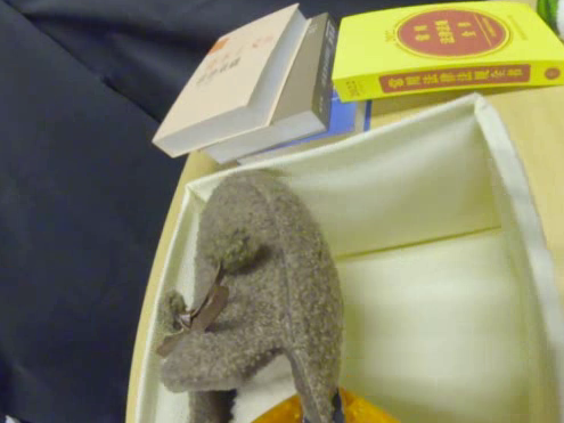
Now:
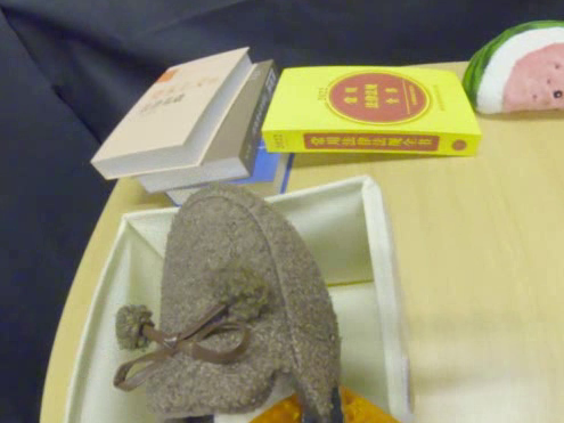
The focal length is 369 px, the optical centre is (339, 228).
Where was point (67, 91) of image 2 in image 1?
[119, 82]
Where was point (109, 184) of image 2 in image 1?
[178, 161]
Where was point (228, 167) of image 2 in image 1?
[301, 122]
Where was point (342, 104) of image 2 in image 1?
[414, 42]
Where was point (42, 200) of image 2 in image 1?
[112, 191]
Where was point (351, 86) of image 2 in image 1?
[419, 24]
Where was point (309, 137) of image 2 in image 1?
[386, 80]
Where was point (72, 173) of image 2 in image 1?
[140, 161]
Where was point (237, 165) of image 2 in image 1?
[311, 120]
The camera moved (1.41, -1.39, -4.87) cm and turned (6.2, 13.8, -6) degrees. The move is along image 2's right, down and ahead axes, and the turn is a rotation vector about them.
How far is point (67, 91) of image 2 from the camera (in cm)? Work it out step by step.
Same point in image 1: (119, 82)
Lens distortion: too large to triangulate
Estimated depth ≈ 67.5 cm
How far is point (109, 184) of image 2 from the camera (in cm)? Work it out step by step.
Same point in image 1: (178, 161)
Lens distortion: too large to triangulate
Estimated depth ≈ 87.5 cm
